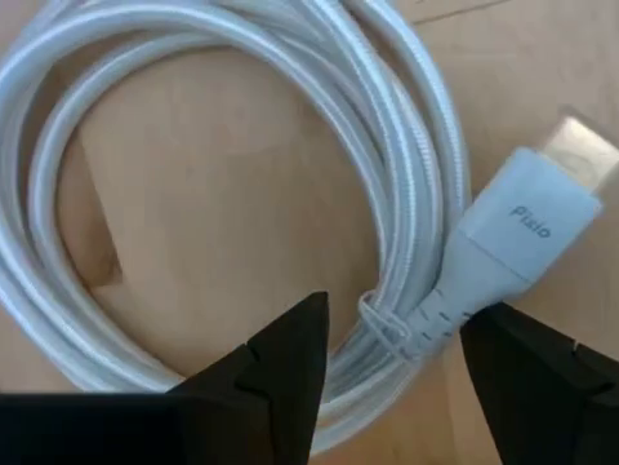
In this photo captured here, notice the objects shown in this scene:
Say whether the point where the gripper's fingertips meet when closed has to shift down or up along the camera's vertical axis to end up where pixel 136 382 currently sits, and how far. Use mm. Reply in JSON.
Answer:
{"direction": "down", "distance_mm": 21}

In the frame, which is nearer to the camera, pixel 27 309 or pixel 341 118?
pixel 341 118

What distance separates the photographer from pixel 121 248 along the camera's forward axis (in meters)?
0.117

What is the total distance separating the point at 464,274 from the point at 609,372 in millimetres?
29

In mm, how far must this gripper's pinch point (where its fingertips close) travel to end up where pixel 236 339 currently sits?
43

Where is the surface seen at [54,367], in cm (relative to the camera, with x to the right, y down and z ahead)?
(-7.7, 4.1, 13.4)

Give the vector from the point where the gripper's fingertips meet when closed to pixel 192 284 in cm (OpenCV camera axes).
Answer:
(-5.3, -0.6, 0.5)

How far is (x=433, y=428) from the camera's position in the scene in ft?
0.334

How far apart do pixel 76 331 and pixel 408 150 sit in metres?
0.101

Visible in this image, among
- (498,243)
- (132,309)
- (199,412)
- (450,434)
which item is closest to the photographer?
(199,412)

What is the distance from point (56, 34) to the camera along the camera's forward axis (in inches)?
3.95

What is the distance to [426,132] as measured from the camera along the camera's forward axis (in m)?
0.082

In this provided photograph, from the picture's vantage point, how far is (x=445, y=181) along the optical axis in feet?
0.273

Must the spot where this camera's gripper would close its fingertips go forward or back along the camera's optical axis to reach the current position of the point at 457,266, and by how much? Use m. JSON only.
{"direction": "back", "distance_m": 0.028}

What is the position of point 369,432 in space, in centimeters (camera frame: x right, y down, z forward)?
(1.6, 5.2, 10.7)

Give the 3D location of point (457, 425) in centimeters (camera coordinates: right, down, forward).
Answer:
(3.7, 4.8, 9.9)

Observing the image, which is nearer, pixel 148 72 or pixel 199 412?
pixel 199 412

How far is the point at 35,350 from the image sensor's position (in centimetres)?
13.5

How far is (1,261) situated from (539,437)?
0.137 metres

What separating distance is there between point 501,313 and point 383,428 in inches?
1.80

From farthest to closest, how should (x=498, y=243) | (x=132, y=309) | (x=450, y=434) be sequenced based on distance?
(x=132, y=309)
(x=450, y=434)
(x=498, y=243)

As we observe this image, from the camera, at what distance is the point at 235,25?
8.8 centimetres

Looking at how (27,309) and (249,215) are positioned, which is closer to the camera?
(249,215)

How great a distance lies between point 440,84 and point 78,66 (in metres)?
0.088

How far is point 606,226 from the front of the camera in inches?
2.96

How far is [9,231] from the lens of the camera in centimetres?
12.0

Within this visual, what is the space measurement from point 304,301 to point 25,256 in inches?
3.15
